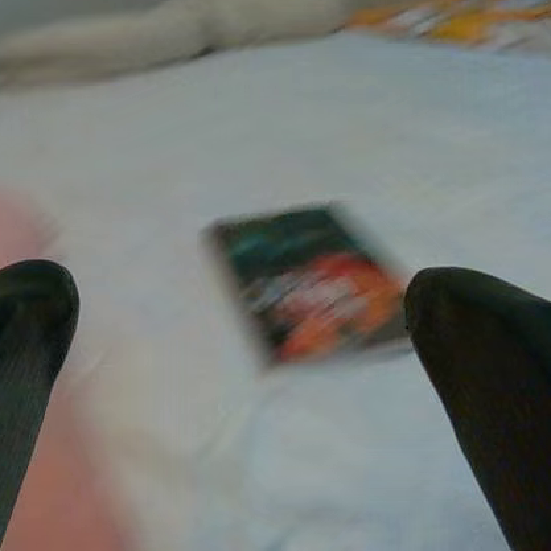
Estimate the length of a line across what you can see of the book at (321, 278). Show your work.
Actual size ≈ 14.5 cm
Edges: (237, 297), (387, 264)
Size in the image = √((387 − 237)² + (297 − 264)²) = 154 px
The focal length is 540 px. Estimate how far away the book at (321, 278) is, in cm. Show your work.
Depth = focal length × actual size / size in the image = 540 × 14.5 / 154 = 50.8 cm
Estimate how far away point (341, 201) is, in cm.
61.5
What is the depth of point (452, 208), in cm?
58.0
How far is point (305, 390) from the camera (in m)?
0.387
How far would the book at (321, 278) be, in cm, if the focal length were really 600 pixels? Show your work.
Depth = focal length × actual size / size in the image = 600 × 14.5 / 154 = 56.5 cm
